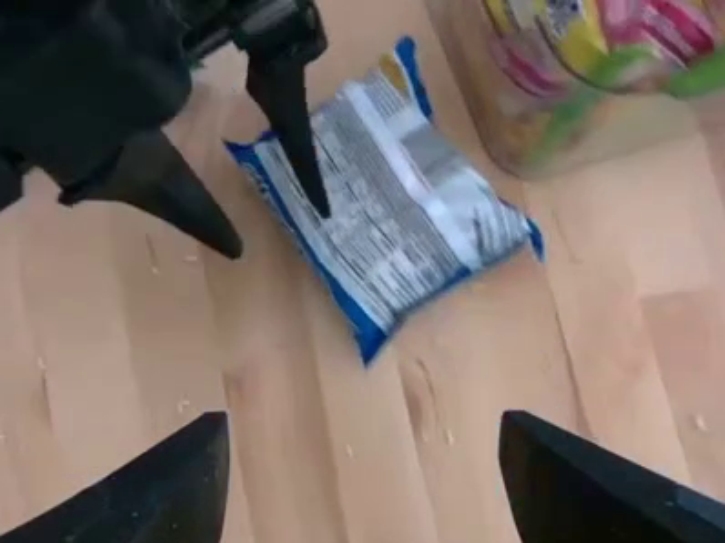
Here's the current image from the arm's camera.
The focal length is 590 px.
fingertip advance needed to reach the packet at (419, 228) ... 0.197 m
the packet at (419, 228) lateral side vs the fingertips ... right
